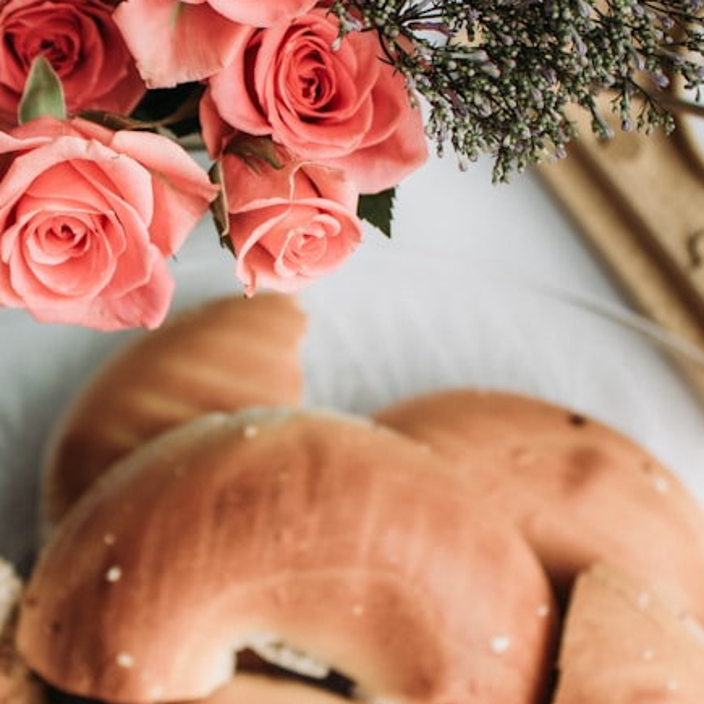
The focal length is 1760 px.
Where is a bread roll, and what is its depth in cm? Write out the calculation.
Location: (295, 575)
Edges: (42, 555), (552, 599)
Apparent size = sqrt((552 - 42)**2 + (599 - 555)**2) = 512 px
Physical size ~ 11.4 cm
Distance from the camera = focal length * physical size / apparent size = 1760 * 11.4 / 512 = 39.2 cm
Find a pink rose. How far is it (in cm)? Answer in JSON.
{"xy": [65, 217], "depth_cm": 28.8}
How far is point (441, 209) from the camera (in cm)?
49.1
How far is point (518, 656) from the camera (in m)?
0.392
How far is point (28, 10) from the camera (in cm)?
31.0
